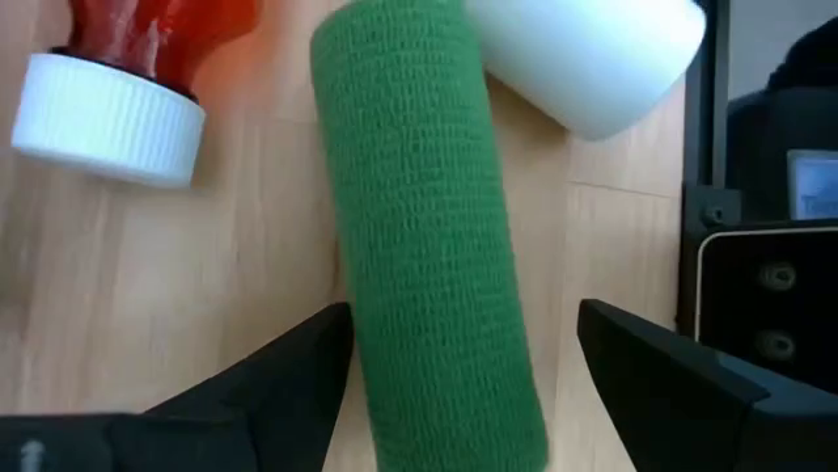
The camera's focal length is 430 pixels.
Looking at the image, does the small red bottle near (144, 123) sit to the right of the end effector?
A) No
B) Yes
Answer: A)
